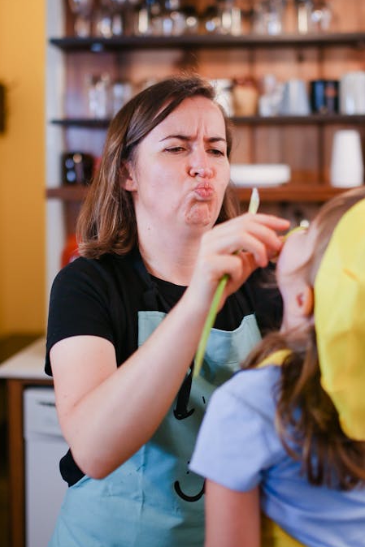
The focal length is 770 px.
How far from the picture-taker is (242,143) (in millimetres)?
3183

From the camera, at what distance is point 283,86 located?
3009mm

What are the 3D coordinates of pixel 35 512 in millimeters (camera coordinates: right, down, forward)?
(-476, 770, 2580)

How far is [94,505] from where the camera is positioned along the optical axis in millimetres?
1286

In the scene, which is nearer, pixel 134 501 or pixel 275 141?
pixel 134 501

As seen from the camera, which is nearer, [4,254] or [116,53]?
[116,53]

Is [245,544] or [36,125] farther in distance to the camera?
[36,125]

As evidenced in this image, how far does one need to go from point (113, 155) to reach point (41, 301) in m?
3.87

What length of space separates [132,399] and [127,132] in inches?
21.3

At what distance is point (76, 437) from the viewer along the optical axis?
42.2 inches

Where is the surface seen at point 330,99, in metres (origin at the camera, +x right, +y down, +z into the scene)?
(0.58, -0.68, 2.97)

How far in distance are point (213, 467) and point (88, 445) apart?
0.21 m

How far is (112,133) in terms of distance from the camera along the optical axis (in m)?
1.39

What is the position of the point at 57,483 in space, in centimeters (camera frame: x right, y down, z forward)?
(-40, 67, 257)

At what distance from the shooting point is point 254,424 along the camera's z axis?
93cm

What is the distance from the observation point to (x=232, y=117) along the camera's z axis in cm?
292

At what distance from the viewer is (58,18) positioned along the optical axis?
122 inches

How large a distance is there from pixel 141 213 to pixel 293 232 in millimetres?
378

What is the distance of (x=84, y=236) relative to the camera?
1.42 meters

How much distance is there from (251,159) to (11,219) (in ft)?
7.55

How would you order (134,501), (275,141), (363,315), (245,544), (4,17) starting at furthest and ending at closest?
(4,17) > (275,141) > (134,501) > (245,544) > (363,315)

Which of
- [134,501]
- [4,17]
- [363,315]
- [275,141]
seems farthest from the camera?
[4,17]

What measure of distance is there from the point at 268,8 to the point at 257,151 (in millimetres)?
579
